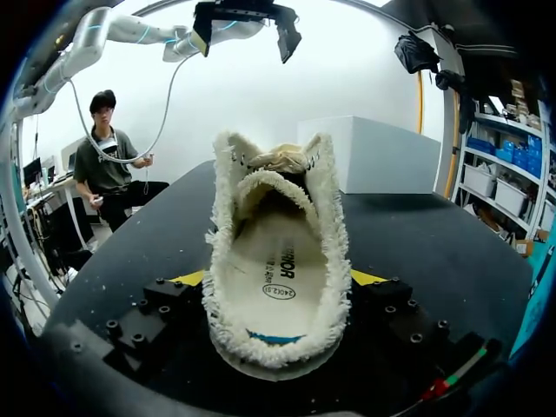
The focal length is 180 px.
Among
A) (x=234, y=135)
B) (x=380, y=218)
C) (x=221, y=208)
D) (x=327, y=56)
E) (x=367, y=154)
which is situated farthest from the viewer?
(x=327, y=56)

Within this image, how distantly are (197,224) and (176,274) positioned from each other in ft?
0.284

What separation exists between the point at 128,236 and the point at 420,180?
1.828 ft

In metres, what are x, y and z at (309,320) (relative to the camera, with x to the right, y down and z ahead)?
(0.013, 0.051, 0.070)

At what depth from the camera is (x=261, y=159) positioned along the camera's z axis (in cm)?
17.3

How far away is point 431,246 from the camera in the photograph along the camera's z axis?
16.3 cm

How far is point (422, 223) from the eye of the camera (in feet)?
0.710

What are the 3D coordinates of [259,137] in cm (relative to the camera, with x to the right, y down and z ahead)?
(-17.3, -57.4, 143.1)

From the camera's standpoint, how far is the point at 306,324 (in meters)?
0.067

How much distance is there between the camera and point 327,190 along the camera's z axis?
10.0 cm

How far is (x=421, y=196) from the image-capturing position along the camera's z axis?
0.335 metres

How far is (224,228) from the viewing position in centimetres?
9.2

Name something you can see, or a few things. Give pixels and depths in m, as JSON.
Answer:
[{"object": "shoe", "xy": [281, 244], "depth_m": 0.131}]

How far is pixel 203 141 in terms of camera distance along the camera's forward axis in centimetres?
139.9

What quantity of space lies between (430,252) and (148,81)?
2111 mm

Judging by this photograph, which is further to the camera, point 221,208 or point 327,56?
point 327,56

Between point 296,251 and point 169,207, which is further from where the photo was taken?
point 169,207

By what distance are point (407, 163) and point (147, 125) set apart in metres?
1.919
